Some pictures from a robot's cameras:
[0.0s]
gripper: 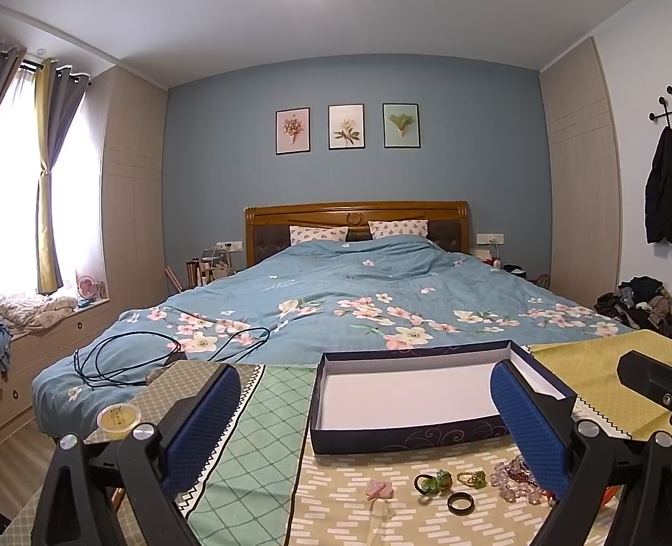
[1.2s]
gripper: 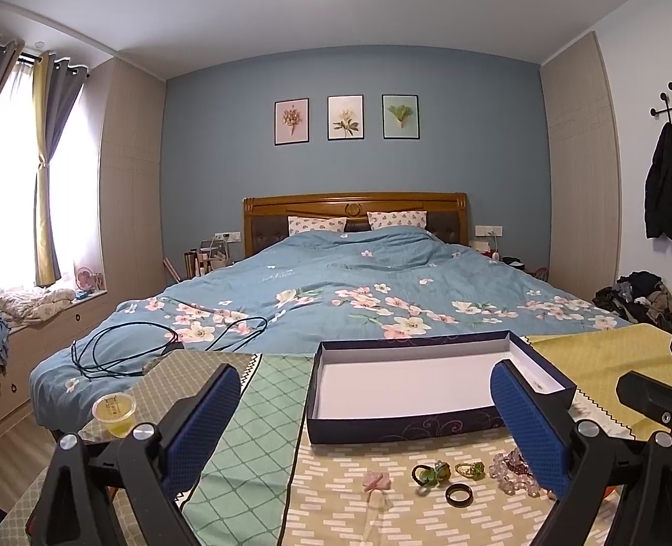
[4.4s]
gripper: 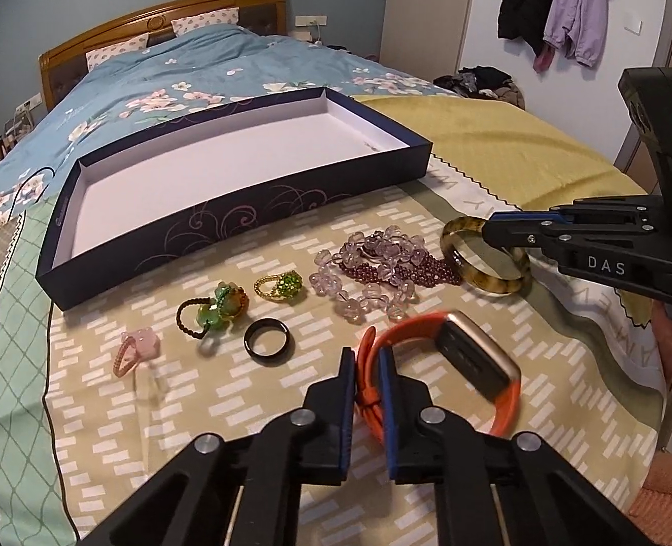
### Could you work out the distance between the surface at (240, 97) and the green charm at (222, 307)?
Best guess: 2.3 feet.

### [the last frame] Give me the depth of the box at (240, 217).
Roughly 0.6 feet.

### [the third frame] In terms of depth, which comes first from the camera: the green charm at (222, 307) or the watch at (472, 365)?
Looks like the watch.

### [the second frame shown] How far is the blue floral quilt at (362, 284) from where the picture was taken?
3.5 feet.

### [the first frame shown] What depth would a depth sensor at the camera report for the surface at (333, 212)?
I'd estimate 8.0 feet.

